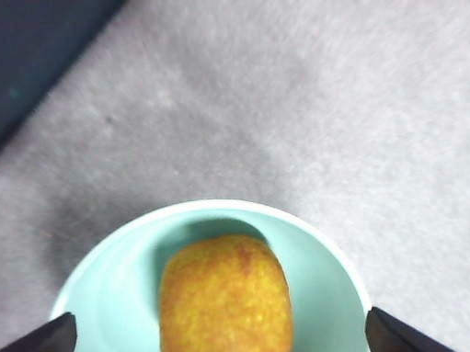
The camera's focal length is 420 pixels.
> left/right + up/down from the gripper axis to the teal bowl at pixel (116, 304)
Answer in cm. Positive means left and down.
+4.9, +3.0
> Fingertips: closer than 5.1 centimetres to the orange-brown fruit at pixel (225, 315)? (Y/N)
Y.
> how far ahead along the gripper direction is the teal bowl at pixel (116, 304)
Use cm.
5.7
